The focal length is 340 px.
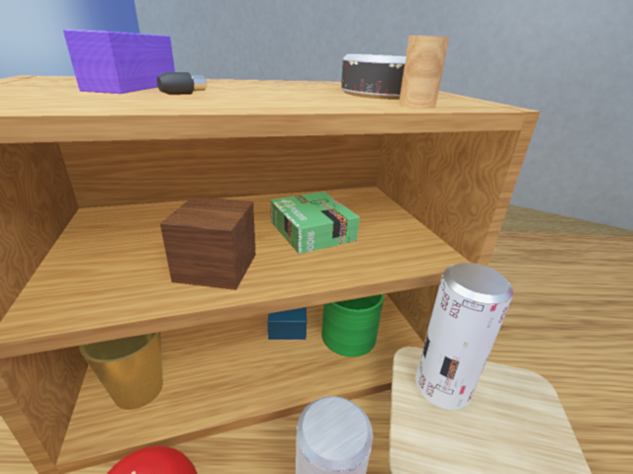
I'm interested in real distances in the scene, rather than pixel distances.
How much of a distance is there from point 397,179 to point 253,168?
0.205 metres

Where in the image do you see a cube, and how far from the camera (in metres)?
(210, 242), 0.287 metres

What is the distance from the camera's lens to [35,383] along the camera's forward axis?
0.300 meters

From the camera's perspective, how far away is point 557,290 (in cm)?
61.6

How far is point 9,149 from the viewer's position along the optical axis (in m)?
0.300

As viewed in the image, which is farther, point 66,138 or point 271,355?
point 271,355

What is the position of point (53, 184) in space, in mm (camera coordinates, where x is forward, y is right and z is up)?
(378, -289, 58)

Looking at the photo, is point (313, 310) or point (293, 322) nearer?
point (293, 322)

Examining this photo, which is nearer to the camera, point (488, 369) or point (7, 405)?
point (7, 405)

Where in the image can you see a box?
[314,221]

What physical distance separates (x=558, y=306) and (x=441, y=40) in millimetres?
522

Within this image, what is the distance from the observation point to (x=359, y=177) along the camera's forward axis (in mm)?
542

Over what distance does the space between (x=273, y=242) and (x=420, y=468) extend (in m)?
0.249

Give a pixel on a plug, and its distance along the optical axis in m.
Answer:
(180,83), 0.275 m

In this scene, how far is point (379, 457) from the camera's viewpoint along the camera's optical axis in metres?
0.350

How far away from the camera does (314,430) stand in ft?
0.772

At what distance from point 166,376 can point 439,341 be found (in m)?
0.314

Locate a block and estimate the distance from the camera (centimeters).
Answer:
(118,60), 26.7 centimeters

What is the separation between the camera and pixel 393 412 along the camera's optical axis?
1.036 ft

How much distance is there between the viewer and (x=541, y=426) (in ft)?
1.017

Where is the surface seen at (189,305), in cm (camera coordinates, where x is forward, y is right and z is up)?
(28.8, -10.7, -5.8)
